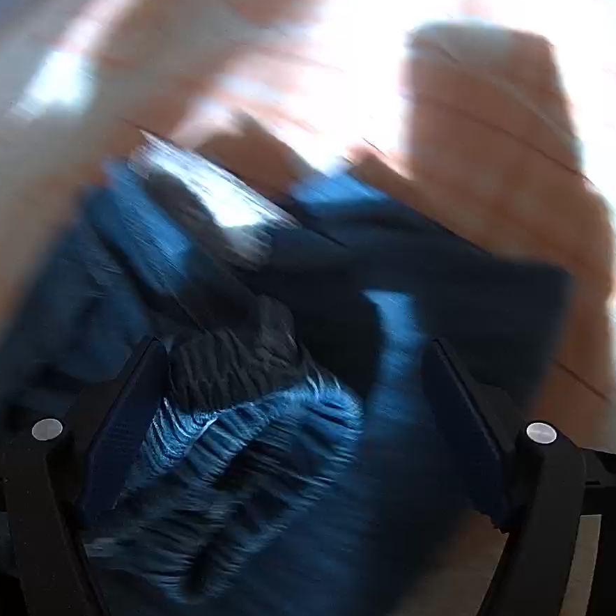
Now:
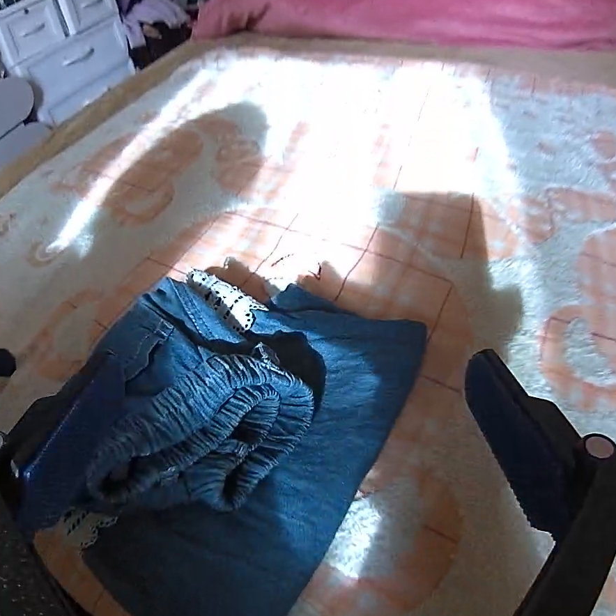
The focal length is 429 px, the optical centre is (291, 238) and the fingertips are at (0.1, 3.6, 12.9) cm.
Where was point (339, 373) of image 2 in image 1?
[409, 354]
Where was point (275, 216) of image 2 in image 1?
[314, 49]
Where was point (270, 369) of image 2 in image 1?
[281, 367]
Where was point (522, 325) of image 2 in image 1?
out of view
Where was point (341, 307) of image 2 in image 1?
[420, 212]
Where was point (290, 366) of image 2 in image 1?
[323, 341]
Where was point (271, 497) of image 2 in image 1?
[281, 577]
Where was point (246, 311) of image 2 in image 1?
[252, 227]
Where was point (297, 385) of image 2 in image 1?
[330, 392]
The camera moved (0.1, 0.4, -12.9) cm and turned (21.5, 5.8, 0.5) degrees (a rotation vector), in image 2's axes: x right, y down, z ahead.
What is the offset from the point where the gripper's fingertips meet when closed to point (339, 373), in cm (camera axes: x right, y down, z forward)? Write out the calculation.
Same point in image 1: (409, 354)
Lens distortion: small
Without the rotation = (409, 354) rotated by (-21.5, -5.8, -0.5) degrees = (383, 550)
Parallax in y = 550 − 373 = 177 px
Pixels from centre = 550 − 238 = 312 px
Depth = (focal length × move down − pixels from centre × move ahead) / parallax = (429 × 0.4 − 312 × (-12.9)) / 177 = (171.6 − (-4024.8)) / 177 = 4196.4 / 177 = 23.7 cm
Right of the camera ≈ 2.7 cm
Down from the camera ≈ 7.8 cm
From the fingertips = (right, down, depth) − fingertips = (2.7, 7.8, 23.7) − (0.1, 3.6, 12.9) = (2.6, 4.2, 10.8) cm
Between the fingers? no
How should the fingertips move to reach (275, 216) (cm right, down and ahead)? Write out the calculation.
Same point in image 1: (314, 49)
Lens distortion: too large to triangulate
Depth by eye ≈ 38.7 cm
Right of the camera = (x − centre x) × depth / focal length = (275 − 291) × 38.7 / 429 = -1.4 cm
Down from the camera = (y − centre y) × depth / focal length = (216 − 238) × 38.7 / 429 = -2.0 cm
From the fingertips = (right, down, depth) − fingertips = (-1.4, -2.0, 38.7) − (0.1, 3.6, 12.9) = (-1.5, -5.6, 25.8) cm
Between the fingers? no
